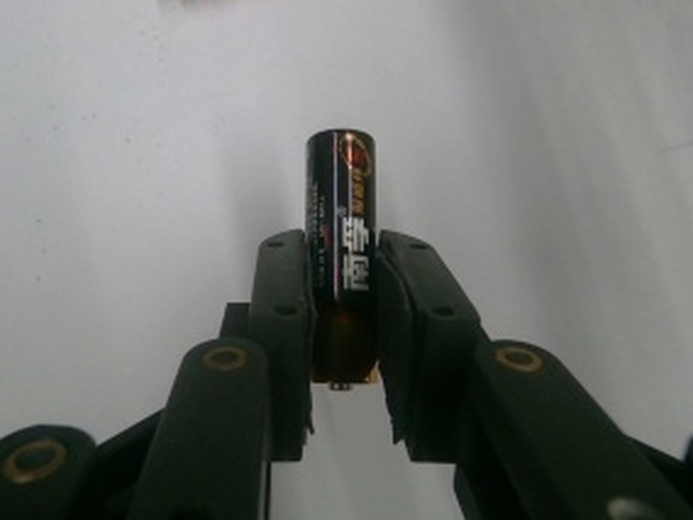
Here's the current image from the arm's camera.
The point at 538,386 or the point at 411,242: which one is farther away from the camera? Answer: The point at 411,242
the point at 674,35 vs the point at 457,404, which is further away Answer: The point at 674,35
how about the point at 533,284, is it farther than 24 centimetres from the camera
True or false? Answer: False
